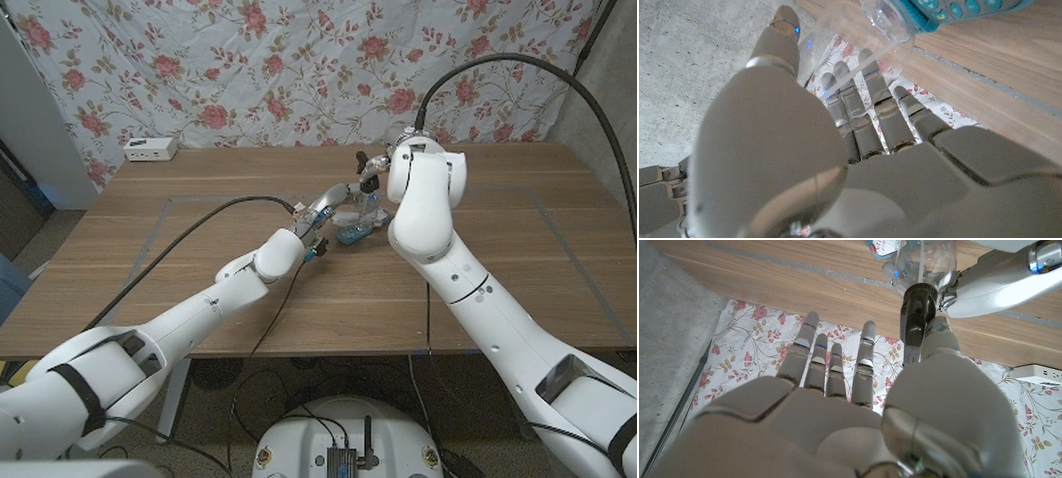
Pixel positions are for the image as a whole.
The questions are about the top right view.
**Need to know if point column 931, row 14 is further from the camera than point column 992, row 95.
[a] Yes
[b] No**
[b]

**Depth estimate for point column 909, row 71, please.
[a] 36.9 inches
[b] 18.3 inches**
[b]

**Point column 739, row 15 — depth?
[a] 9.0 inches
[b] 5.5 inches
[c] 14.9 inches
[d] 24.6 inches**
[d]

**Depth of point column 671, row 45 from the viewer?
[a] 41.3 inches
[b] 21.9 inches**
[b]

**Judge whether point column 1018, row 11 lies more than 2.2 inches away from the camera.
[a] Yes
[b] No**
[a]

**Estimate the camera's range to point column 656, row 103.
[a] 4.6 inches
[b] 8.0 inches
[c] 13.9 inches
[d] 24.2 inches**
[d]

